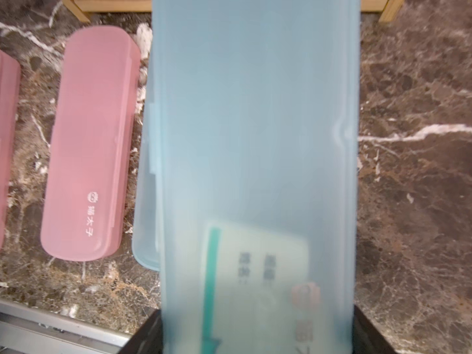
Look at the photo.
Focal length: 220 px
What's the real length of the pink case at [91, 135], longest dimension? 8.6 in
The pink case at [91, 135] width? 3.1 in
